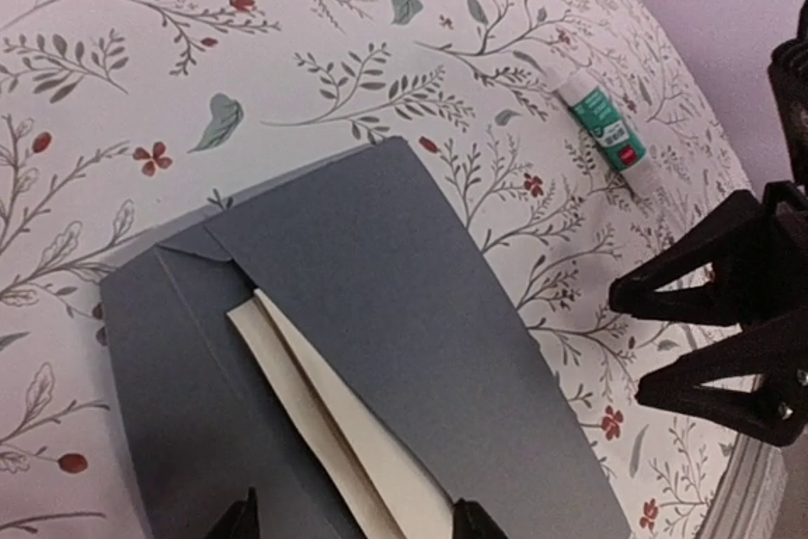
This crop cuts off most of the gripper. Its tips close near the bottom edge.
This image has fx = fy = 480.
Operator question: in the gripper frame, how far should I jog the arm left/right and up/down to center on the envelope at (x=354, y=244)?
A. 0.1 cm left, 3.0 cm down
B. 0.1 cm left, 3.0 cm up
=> B.
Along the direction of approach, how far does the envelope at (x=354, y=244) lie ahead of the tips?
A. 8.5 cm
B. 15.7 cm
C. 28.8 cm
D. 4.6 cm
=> A.
